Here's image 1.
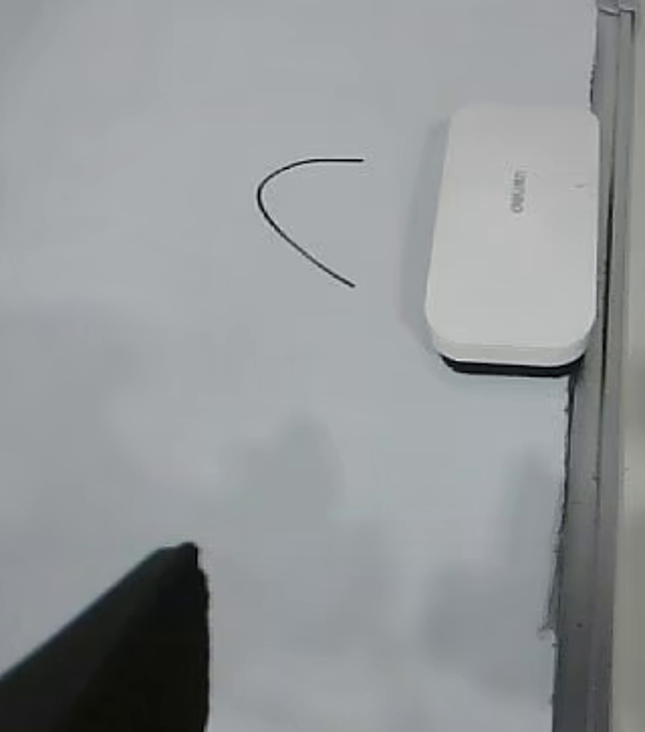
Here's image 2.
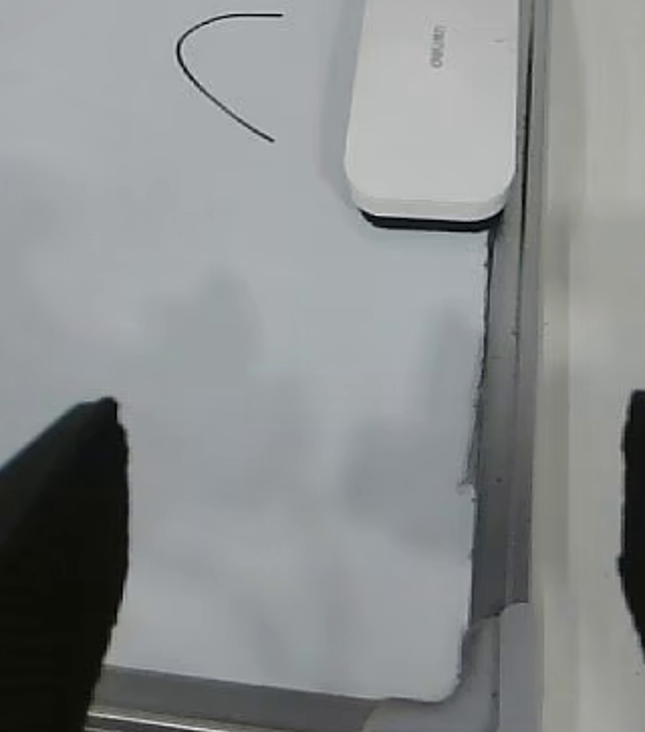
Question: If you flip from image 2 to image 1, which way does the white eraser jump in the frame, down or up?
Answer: down

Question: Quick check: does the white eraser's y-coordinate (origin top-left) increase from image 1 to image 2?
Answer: no

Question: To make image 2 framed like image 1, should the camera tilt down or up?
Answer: up

